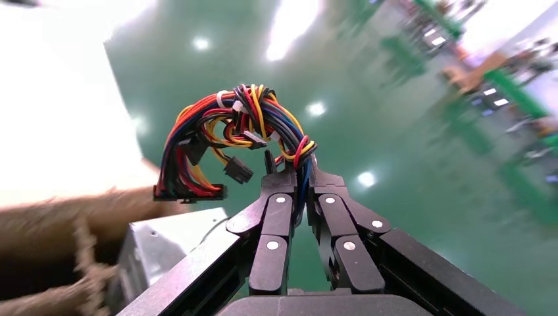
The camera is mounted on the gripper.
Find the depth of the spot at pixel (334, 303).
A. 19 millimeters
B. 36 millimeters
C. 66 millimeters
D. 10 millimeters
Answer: C
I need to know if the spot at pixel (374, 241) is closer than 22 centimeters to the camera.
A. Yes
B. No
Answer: A
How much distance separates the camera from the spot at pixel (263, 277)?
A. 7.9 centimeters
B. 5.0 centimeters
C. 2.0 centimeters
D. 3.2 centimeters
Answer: A
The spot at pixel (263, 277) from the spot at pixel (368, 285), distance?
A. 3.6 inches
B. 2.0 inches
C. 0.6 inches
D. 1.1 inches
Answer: D
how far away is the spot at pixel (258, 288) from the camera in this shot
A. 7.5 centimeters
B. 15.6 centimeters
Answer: A
